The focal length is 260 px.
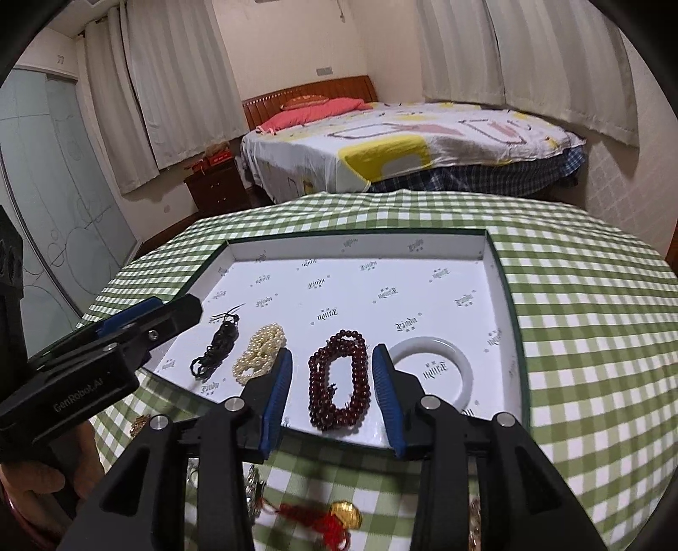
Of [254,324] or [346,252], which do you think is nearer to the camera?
[254,324]

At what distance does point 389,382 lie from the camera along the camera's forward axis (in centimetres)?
9.2

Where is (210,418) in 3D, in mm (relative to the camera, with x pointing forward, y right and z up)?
(67, -37, -40)

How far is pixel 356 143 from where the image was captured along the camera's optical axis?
51.1cm

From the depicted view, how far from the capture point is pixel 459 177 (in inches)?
22.10

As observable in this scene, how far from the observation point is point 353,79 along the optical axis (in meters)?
2.037

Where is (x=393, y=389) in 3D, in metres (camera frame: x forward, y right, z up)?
(0.087, 0.023, -0.036)

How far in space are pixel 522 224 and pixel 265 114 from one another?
2.444 metres

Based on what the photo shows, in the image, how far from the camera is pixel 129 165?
63.88 inches

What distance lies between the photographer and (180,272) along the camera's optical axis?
38.7 centimetres

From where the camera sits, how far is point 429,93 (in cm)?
150.5

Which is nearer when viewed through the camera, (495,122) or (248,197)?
(495,122)

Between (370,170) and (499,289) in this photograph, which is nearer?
(499,289)

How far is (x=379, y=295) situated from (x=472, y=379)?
0.118 meters

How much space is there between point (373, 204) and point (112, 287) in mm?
605

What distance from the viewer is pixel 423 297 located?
22.6 centimetres

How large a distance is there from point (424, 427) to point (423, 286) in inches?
7.21
